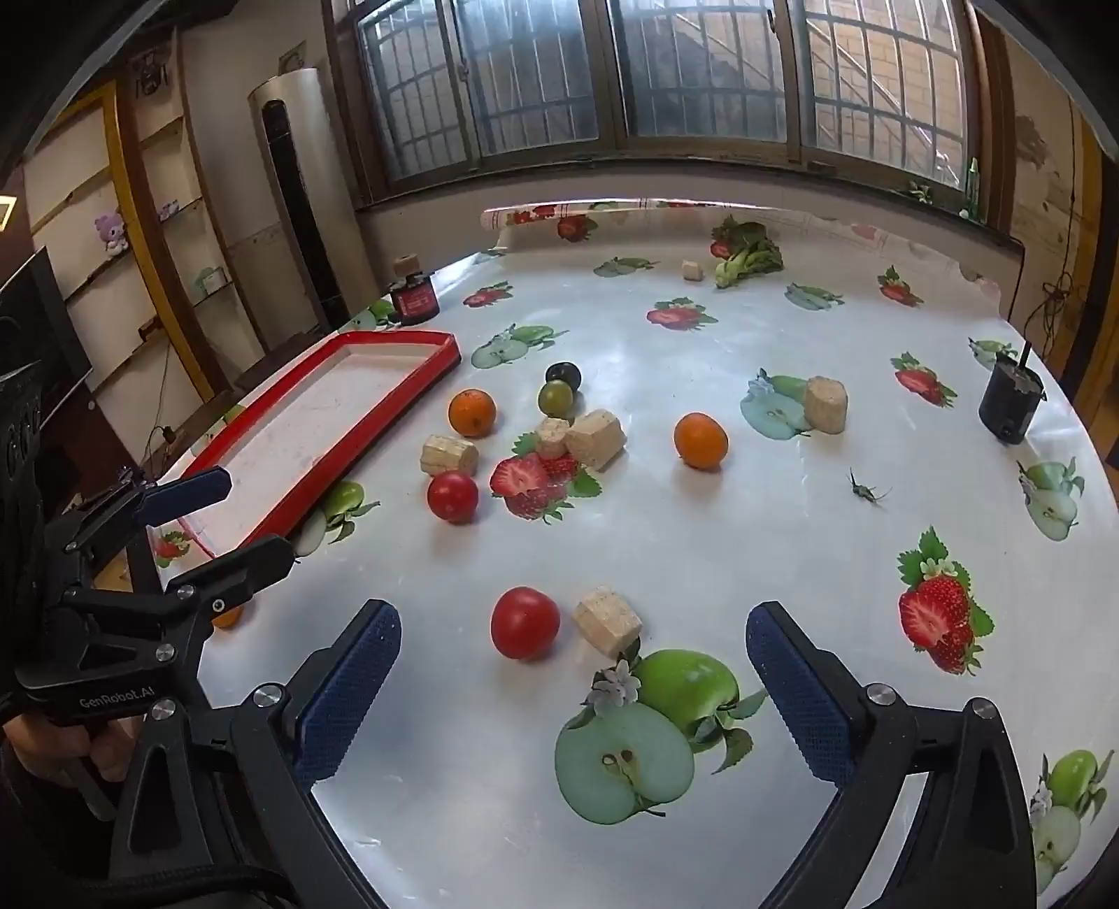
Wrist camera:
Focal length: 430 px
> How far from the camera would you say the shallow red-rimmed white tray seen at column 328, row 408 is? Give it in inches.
Approx. 15.3 inches.
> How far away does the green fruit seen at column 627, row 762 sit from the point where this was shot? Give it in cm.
Approx. 15.3 centimeters.
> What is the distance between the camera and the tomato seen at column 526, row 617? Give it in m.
Approx. 0.182 meters.
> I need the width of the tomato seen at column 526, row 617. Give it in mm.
Approx. 30 millimeters.
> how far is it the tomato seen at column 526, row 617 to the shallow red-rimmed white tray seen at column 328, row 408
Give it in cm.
Approx. 33.6 centimeters.
